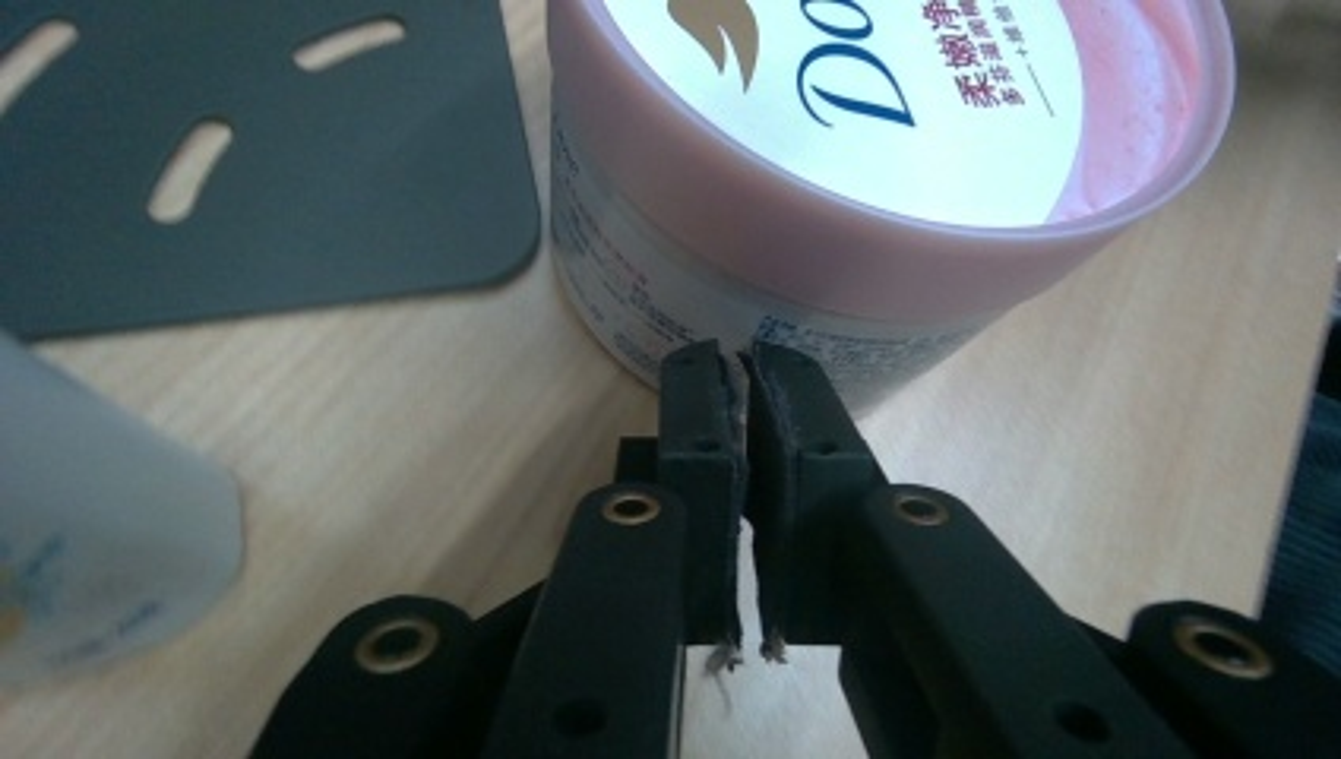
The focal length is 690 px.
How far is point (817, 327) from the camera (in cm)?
8.8
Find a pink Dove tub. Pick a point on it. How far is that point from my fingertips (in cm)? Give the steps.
Where the fingertips would meet: at (729, 425), depth ≈ 11.4 cm
Pink Dove tub: at (846, 166), depth ≈ 8.0 cm
Forward = object depth - fingertip depth = 8.0 - 11.4 = -3.4 cm
Right of the fingertips ≈ 1.1 cm
Down from the fingertips ≈ -3.2 cm
Total distance = √(forward² + right² + down²) = √((-3.4)² + 1.1² + (-3.2)²) = 4.8 cm
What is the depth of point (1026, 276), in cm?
8.9
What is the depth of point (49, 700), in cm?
10.3
